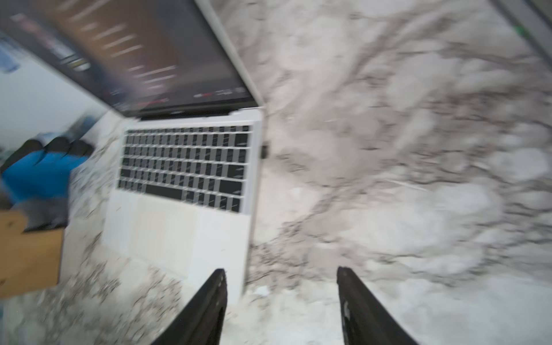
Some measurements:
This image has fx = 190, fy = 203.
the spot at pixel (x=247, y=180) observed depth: 22.9 cm.
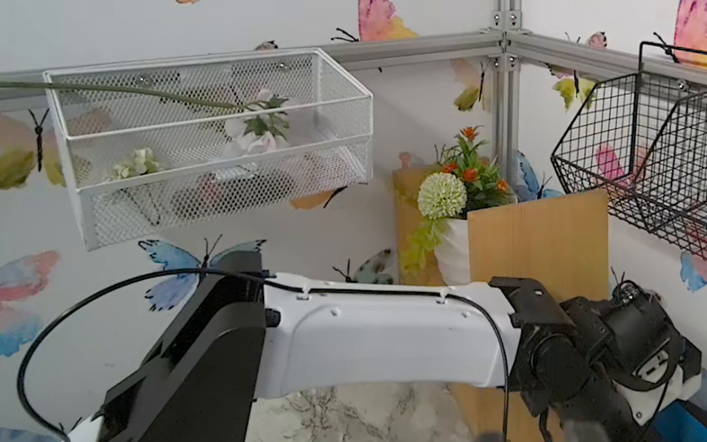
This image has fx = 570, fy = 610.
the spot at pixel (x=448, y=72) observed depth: 85.5 cm.
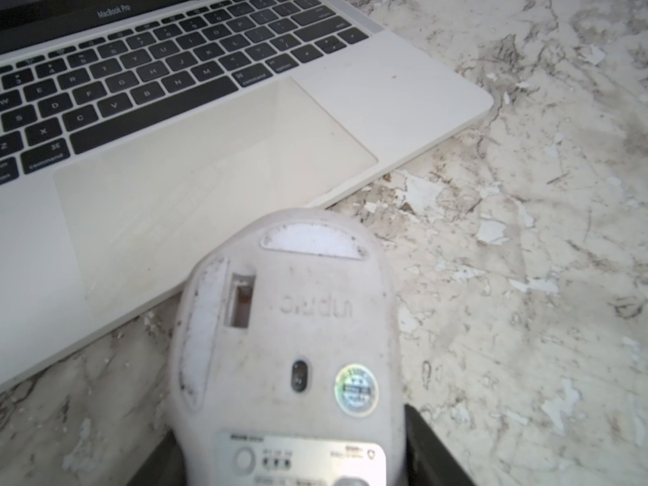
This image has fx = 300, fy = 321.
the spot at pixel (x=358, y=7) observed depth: 25.2 cm.
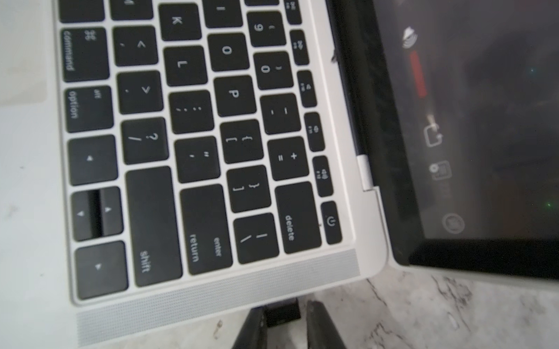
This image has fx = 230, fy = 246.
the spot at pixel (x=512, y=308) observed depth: 11.6 cm.
